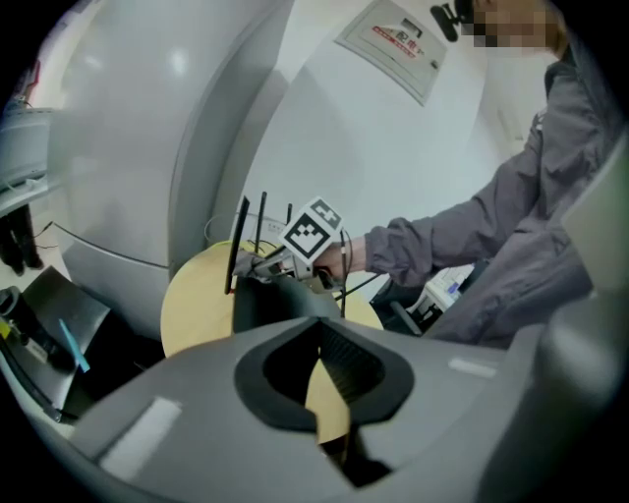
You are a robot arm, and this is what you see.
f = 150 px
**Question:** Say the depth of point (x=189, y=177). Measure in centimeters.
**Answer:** 29.4 cm

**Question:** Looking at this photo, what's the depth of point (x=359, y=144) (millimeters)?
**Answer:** 490 mm

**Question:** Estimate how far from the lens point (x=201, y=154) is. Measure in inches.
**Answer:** 12.4 in

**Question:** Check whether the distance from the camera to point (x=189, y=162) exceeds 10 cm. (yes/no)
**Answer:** yes

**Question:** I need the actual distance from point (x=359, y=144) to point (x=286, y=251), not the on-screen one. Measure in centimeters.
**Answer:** 52.1 cm

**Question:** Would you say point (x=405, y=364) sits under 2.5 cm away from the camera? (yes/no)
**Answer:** no

